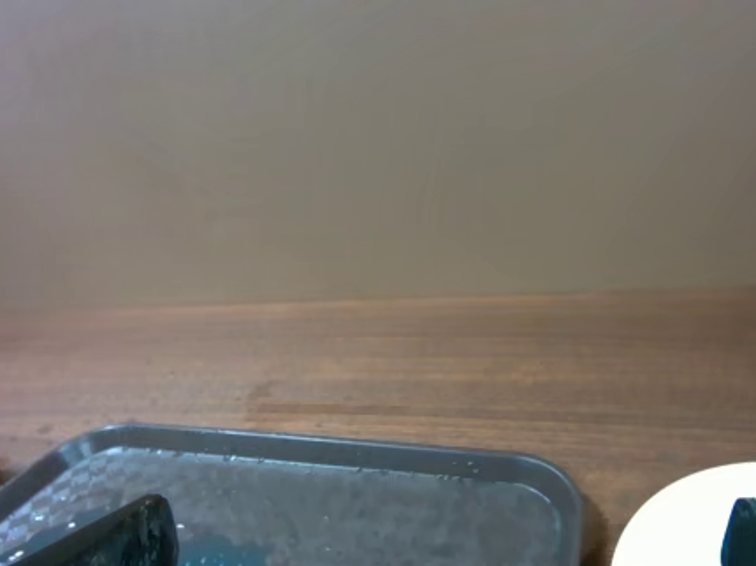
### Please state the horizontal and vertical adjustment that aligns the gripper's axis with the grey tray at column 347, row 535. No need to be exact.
Left by 63 mm, down by 189 mm.

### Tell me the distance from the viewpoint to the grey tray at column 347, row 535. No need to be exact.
About 339 mm.

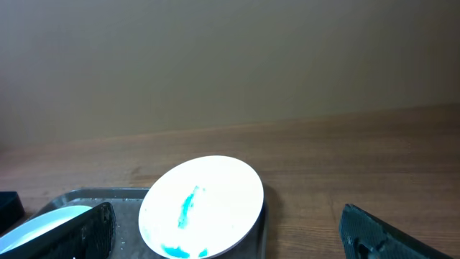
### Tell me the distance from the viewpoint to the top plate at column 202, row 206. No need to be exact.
About 354 mm.

